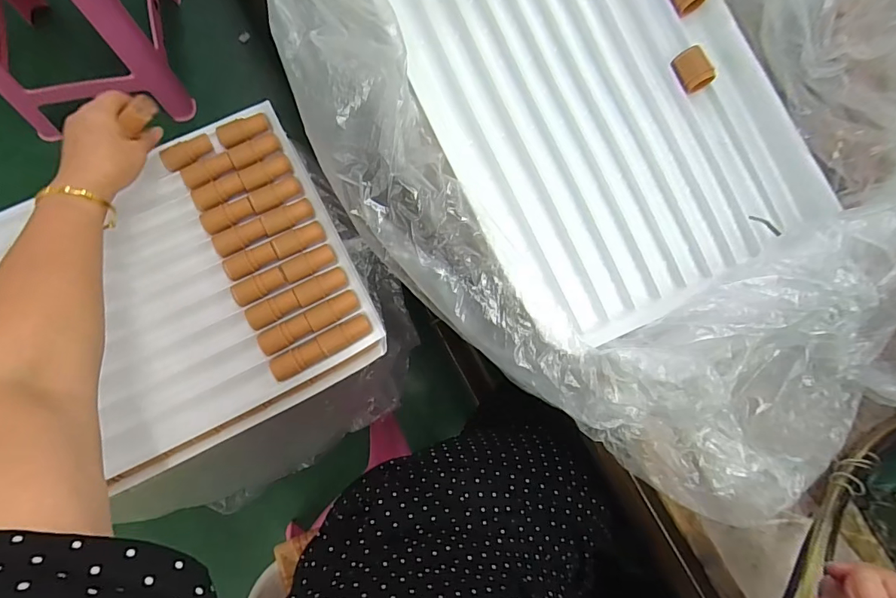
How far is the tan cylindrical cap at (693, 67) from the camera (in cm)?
41.7
